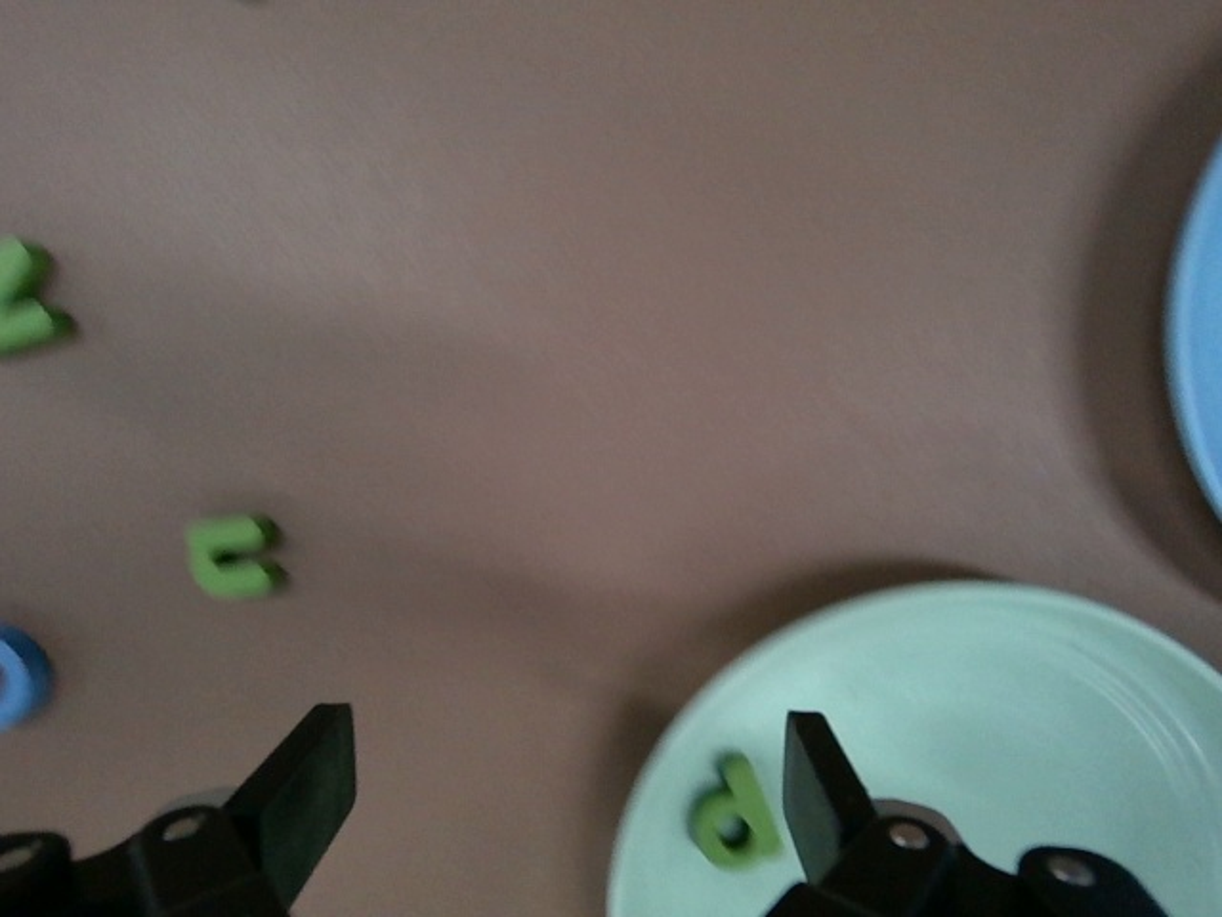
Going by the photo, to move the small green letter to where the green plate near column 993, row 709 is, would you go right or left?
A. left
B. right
B
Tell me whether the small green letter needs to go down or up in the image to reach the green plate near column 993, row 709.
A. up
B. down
B
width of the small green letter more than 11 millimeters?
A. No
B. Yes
B
